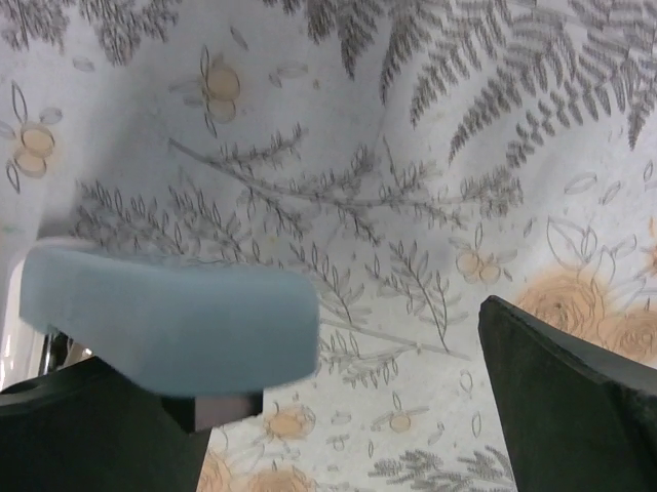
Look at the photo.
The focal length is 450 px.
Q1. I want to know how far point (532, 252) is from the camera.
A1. 16.4 centimetres

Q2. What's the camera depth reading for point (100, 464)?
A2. 7.6 centimetres

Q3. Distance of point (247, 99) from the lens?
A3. 14.3 centimetres

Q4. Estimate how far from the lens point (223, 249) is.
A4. 15.9 centimetres

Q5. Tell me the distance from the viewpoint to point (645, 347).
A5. 18.2 centimetres

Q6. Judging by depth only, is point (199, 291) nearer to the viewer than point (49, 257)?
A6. yep

